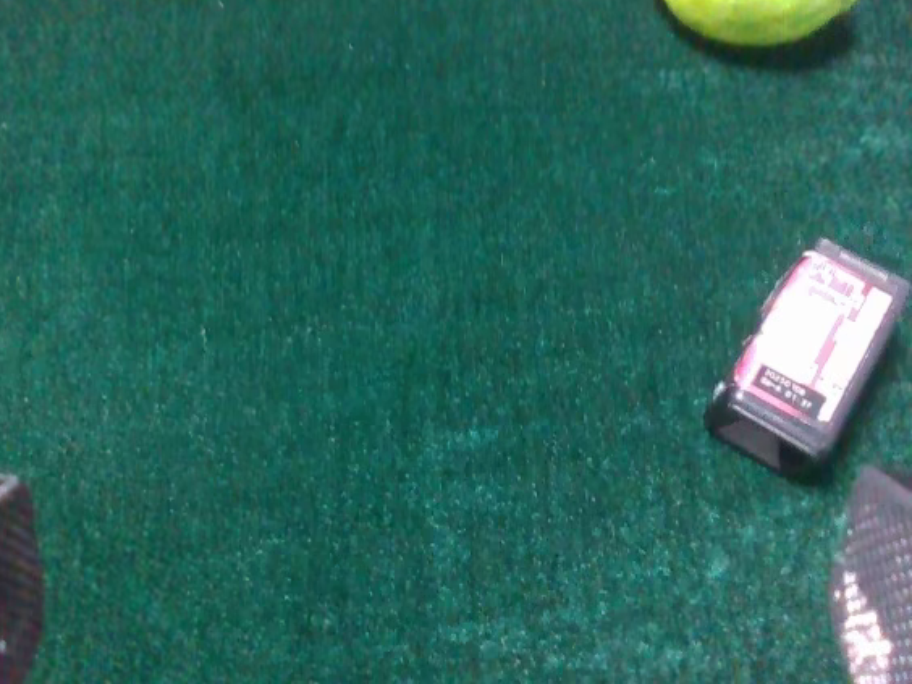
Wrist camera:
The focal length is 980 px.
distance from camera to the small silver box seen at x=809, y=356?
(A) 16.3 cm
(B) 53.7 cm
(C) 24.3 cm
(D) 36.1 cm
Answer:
D
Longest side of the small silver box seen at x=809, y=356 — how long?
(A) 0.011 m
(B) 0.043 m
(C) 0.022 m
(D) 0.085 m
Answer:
D
